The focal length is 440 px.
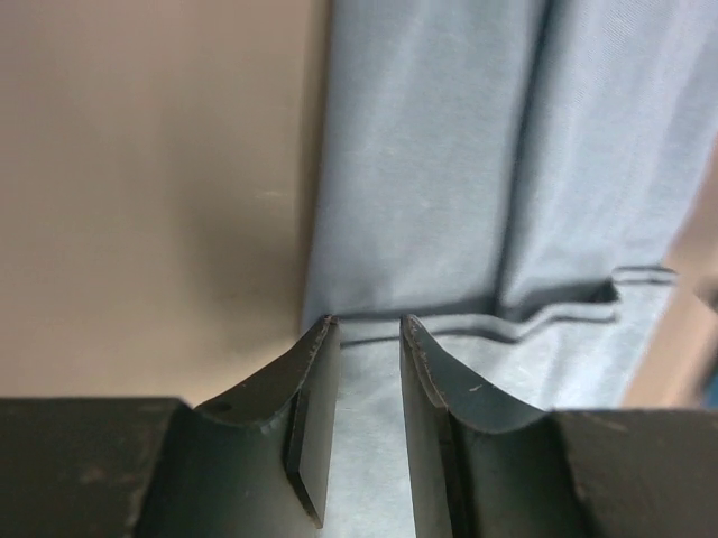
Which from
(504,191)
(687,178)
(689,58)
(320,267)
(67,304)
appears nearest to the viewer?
(67,304)

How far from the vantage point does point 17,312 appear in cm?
10.1

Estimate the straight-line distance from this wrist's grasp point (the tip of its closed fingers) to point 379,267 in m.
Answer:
0.020

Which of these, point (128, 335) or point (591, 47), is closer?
point (128, 335)

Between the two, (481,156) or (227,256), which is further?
(481,156)

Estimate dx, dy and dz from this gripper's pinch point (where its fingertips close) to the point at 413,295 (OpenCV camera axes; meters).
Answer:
(0.017, -0.010, 0.014)

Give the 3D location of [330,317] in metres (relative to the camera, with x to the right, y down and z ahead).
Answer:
(-0.011, 0.016, 0.143)

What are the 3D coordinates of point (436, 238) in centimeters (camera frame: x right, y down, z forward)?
(2.6, -1.1, 15.7)

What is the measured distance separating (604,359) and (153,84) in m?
0.266

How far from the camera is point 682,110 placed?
20.7cm

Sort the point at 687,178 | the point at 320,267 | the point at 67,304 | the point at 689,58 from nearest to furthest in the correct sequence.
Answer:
1. the point at 67,304
2. the point at 320,267
3. the point at 689,58
4. the point at 687,178

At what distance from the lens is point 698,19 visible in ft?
0.593

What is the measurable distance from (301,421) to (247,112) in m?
0.077

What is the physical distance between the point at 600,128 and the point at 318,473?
16.9 cm

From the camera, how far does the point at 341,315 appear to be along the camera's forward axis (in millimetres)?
149

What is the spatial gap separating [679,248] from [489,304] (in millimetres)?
191

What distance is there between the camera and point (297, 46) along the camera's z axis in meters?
0.110

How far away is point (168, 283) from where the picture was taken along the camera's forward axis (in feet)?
0.385

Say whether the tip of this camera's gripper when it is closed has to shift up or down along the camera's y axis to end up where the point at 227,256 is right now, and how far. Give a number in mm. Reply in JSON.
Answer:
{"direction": "up", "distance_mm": 23}

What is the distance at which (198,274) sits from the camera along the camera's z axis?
12.1 centimetres

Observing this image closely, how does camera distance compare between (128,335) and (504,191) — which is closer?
(128,335)

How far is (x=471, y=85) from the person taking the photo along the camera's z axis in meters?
0.137

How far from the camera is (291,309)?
0.142 meters

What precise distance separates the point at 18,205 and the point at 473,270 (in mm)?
144

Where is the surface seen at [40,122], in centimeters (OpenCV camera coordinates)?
(-6.7, -3.0, 8.9)

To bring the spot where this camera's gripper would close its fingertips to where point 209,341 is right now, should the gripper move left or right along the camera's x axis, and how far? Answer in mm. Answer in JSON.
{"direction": "left", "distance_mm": 48}

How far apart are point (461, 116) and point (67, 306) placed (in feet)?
0.406
